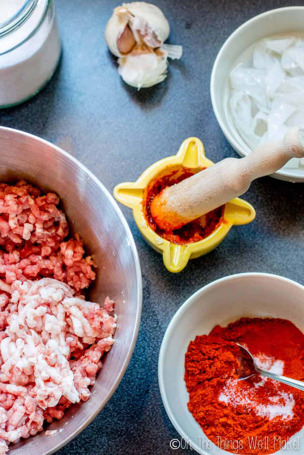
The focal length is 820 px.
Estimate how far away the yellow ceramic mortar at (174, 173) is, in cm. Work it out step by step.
Endpoints: (156, 162), (217, 245)
Actual size ≈ 7.2 cm
Size in pixels = √((217 − 156)² + (245 − 162)²) = 103 px
Distance from the camera = focal length × actual size / size in pixels = 820 × 7.2 / 103 = 57.3 cm
